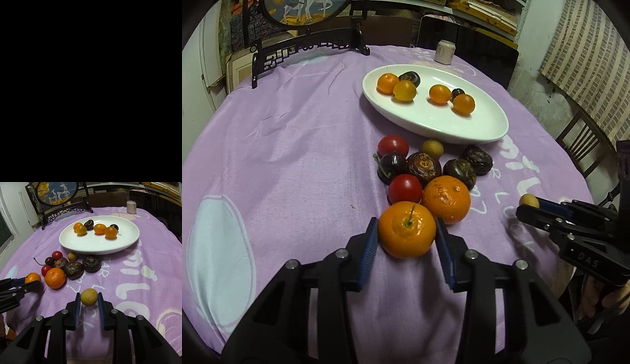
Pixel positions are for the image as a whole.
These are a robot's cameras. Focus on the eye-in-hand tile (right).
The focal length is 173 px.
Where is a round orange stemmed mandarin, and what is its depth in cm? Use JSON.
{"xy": [406, 230], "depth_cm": 10.1}
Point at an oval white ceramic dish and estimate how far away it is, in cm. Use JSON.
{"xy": [476, 132], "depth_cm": 25.0}
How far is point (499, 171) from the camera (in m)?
0.21
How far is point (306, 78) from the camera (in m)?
0.30
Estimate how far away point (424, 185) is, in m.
0.16
